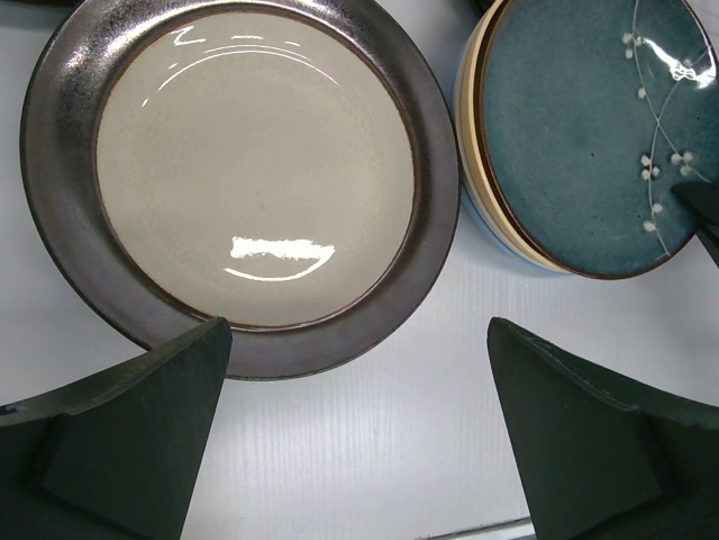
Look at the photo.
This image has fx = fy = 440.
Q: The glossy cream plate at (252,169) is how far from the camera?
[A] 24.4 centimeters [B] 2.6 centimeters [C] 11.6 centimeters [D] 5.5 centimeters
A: A
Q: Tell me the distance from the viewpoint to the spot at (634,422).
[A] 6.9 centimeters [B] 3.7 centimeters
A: A
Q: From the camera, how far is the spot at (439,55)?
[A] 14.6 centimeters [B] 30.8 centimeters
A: B
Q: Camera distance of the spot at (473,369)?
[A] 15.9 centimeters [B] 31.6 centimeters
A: B
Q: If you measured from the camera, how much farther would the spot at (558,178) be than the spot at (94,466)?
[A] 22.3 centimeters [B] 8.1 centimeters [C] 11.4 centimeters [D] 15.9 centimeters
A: A
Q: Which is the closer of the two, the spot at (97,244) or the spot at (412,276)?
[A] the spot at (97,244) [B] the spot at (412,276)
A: A
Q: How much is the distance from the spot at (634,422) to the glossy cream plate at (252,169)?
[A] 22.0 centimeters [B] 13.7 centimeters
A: A
